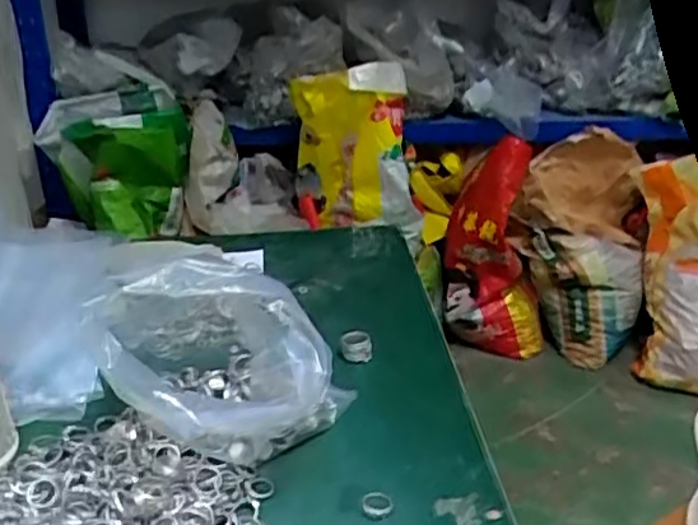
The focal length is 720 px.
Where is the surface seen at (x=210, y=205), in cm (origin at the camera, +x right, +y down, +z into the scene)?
(-31.4, -12.9, 163.0)

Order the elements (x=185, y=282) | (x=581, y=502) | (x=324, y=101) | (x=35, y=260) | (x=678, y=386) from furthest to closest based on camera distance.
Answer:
(x=678, y=386) > (x=324, y=101) > (x=581, y=502) > (x=35, y=260) > (x=185, y=282)

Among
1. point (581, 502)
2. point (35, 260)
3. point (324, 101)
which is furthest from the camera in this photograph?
point (324, 101)

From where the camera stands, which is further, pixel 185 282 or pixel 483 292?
pixel 483 292

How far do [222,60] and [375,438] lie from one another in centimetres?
141.5

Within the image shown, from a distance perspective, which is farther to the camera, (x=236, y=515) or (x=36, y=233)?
(x=36, y=233)

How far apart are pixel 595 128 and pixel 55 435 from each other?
5.020ft

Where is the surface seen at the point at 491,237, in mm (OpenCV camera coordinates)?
(354, -62, 1789)

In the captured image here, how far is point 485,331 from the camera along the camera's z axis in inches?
75.87

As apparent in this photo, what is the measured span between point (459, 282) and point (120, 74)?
101.9 centimetres

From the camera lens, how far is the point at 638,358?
1902mm

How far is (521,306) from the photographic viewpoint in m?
1.880

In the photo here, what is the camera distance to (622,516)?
1456 mm

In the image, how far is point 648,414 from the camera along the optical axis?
5.572 feet

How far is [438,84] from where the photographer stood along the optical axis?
5.959 feet

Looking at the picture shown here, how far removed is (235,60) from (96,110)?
366 millimetres

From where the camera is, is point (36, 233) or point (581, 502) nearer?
point (36, 233)

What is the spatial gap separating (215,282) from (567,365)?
5.309 ft

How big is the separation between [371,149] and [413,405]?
1.135m

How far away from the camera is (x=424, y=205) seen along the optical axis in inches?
77.56

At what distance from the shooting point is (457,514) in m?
0.518

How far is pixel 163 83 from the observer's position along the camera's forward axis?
1.779 m

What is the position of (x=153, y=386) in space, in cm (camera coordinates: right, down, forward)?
(-13.3, 8.4, 48.7)
